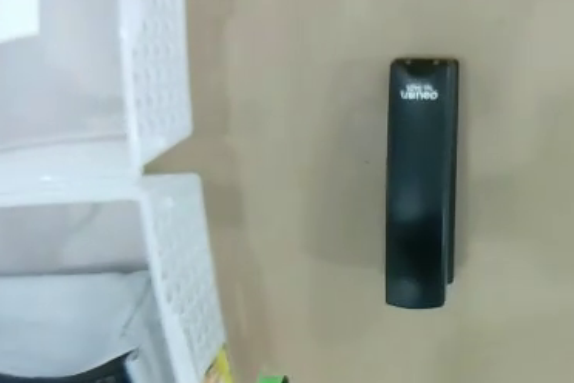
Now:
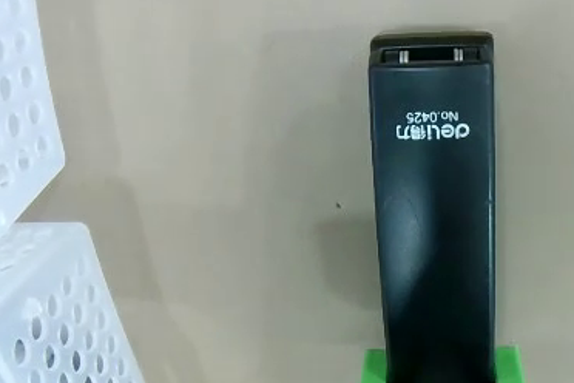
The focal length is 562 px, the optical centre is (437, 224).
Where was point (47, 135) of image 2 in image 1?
[184, 110]
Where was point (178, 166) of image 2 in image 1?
[270, 136]
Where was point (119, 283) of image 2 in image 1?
[214, 221]
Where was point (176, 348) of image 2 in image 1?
[248, 273]
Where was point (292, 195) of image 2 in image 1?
[341, 156]
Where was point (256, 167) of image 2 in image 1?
[320, 137]
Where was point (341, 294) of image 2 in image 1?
[368, 226]
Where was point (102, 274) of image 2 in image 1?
[204, 212]
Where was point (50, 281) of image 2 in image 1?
[178, 197]
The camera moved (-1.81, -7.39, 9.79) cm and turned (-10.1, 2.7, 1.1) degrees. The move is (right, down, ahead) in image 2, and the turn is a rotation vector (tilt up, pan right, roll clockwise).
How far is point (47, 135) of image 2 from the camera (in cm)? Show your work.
In image 1: (184, 110)
Lens distortion: too large to triangulate
Depth ≈ 15.2 cm
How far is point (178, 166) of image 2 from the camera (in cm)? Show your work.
In image 1: (270, 136)
Lens distortion: too large to triangulate
Depth ≈ 16.9 cm
